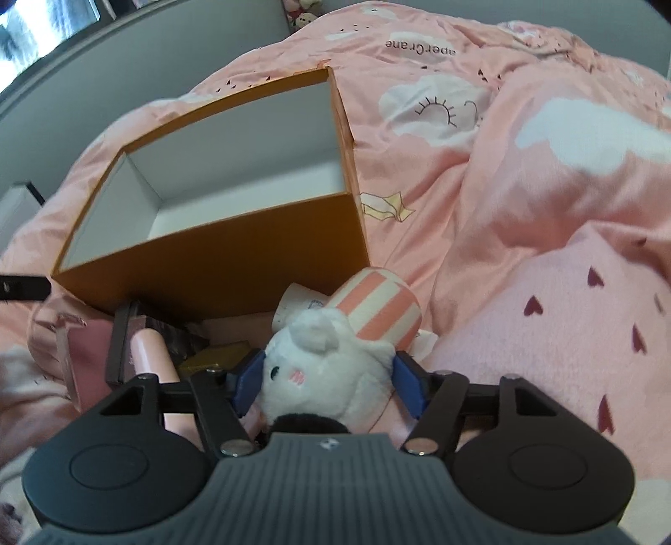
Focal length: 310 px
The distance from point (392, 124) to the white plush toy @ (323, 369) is 36 centimetres.
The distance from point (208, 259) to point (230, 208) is 18 centimetres.
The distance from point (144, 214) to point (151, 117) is 20 centimetres.
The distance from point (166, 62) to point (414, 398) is 182 centimetres.
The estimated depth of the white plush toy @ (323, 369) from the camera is 14 centimetres.
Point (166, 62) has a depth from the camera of 117 centimetres.
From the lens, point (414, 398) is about 10 centimetres away.
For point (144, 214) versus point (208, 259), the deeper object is point (144, 214).
